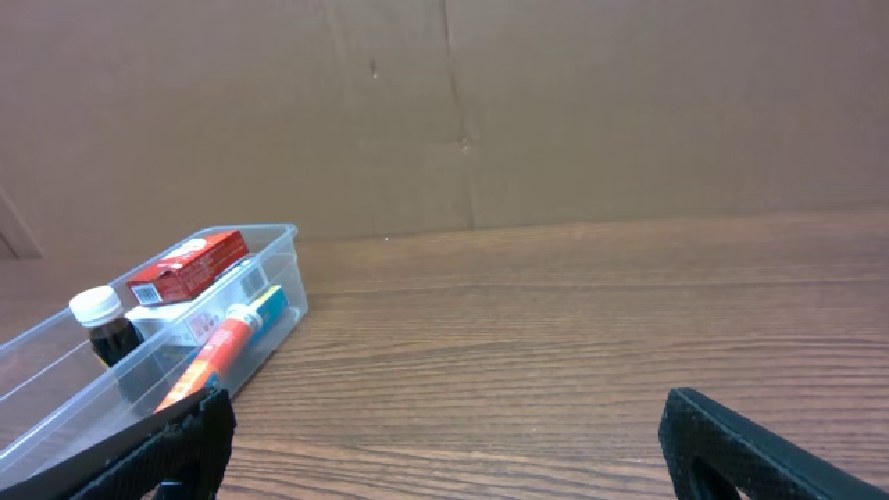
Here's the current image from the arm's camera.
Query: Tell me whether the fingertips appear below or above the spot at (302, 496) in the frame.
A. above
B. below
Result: A. above
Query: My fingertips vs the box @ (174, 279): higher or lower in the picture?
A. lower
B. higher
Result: A. lower
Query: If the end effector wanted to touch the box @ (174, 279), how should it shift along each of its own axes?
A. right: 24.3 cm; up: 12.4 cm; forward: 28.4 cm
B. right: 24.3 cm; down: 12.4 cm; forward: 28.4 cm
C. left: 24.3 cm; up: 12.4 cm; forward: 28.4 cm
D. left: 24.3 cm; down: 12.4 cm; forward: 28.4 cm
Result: D. left: 24.3 cm; down: 12.4 cm; forward: 28.4 cm
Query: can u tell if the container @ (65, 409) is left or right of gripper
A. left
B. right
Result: A. left
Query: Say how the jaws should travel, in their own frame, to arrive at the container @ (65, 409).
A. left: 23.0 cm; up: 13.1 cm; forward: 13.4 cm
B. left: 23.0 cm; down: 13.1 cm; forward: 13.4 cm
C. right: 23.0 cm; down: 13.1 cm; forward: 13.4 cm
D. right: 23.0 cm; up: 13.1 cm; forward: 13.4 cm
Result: B. left: 23.0 cm; down: 13.1 cm; forward: 13.4 cm
